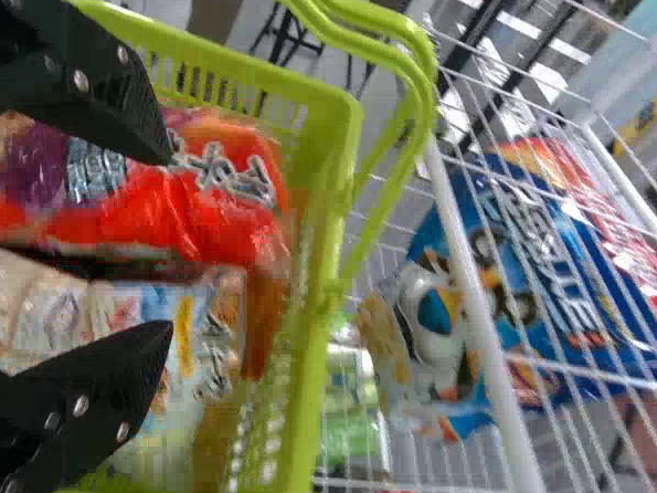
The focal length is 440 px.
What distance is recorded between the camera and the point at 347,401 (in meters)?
0.707

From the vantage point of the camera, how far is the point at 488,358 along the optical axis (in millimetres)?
210

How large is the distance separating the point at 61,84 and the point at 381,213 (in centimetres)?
15.6

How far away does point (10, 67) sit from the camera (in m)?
0.096

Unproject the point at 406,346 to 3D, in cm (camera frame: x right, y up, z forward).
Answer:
(8.2, -10.5, 45.7)

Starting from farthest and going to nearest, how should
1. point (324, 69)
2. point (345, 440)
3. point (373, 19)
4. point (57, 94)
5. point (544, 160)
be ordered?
point (324, 69) → point (345, 440) → point (544, 160) → point (373, 19) → point (57, 94)

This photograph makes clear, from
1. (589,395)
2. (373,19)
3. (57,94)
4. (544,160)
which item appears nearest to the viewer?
(57,94)

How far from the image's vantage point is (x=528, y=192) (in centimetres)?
42.7

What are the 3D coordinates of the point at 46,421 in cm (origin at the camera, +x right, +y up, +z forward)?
(-7.4, -4.6, 11.5)

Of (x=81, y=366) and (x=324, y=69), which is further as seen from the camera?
(x=324, y=69)

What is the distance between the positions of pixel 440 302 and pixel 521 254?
0.094 metres

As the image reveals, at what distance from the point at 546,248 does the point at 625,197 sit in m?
0.118

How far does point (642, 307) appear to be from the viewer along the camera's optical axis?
36.2cm

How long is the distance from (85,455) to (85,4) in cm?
34.5

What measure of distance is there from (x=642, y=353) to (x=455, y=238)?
0.211 meters

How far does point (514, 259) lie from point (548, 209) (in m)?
0.062

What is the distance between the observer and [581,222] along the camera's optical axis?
15.85 inches

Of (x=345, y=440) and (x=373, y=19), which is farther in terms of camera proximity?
(x=345, y=440)

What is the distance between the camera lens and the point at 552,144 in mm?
467

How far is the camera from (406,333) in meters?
0.463

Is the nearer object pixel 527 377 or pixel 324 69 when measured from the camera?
pixel 527 377

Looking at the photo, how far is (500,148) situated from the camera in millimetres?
470

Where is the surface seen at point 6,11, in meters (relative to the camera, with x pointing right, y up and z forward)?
(-0.072, 0.053, 0.096)
